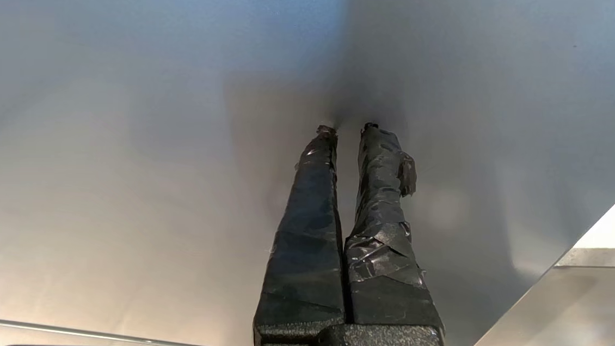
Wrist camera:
Question: I want to know how far point (464, 325) is from the camera.
Options: 243 mm | 143 mm
Answer: 243 mm

Question: At what distance from the camera does point (126, 20) appear?
Options: 11 mm | 108 mm | 24 mm | 51 mm
Answer: 108 mm

Question: Taking depth into account, what's the distance between point (566, 126) and point (126, 20)?
Options: 149 mm | 273 mm
Answer: 149 mm

